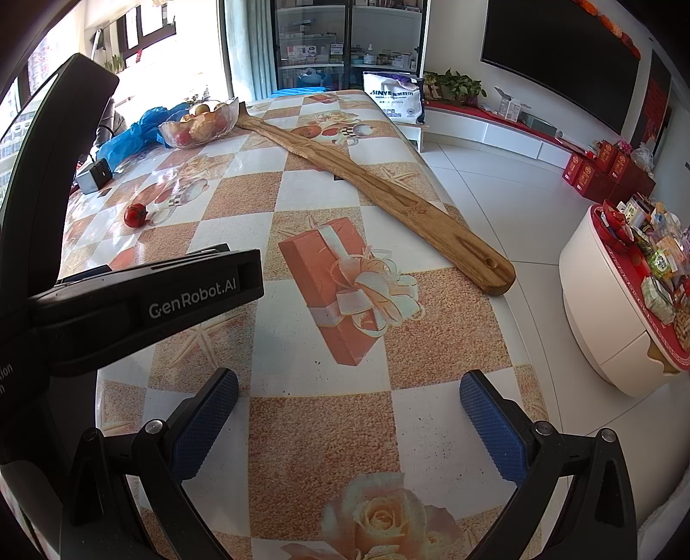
Pixel column 357, row 94 and pixel column 491, row 499: which one is nearer to the camera?

Pixel column 491, row 499 is closest.

What's the depth to pixel column 506, row 441?

Depth: 64 mm.

Is it the case that pixel column 340, row 362 is closer to the camera than pixel column 332, row 90?

yes

Checking: how far is pixel column 347, row 104 from my camera right now?

Somewhere near 361 mm.

Can you tell how far pixel column 393, row 213 is from the camera?

Estimated at 168 mm.

